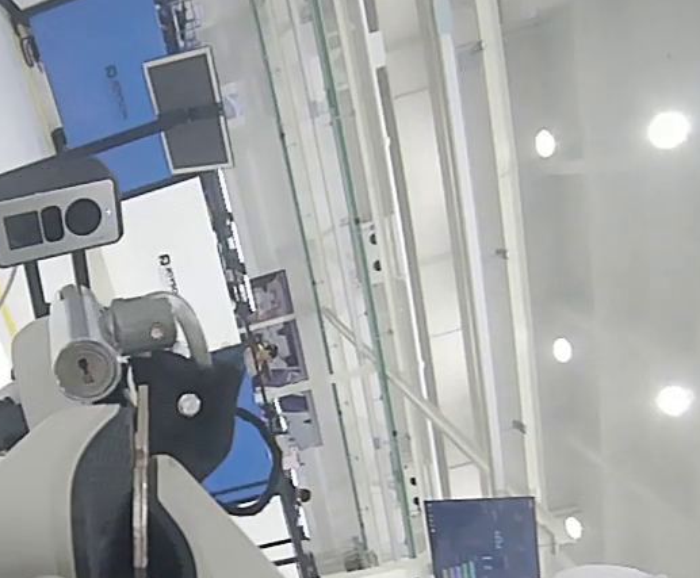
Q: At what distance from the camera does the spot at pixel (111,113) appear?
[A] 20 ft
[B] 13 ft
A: [B] 13 ft
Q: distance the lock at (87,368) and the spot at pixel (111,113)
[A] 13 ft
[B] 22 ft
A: [A] 13 ft
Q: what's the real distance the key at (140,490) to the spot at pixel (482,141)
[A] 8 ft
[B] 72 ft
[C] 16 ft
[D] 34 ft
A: [C] 16 ft
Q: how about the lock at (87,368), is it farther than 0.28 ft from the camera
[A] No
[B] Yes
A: [B] Yes
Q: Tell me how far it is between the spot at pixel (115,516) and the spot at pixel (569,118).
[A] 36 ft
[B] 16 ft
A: [B] 16 ft
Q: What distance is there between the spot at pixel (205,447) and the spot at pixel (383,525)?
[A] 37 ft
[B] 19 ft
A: [B] 19 ft
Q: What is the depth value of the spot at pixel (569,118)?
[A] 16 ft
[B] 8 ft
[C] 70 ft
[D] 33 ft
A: [A] 16 ft
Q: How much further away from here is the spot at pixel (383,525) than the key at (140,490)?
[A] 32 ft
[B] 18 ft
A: [B] 18 ft
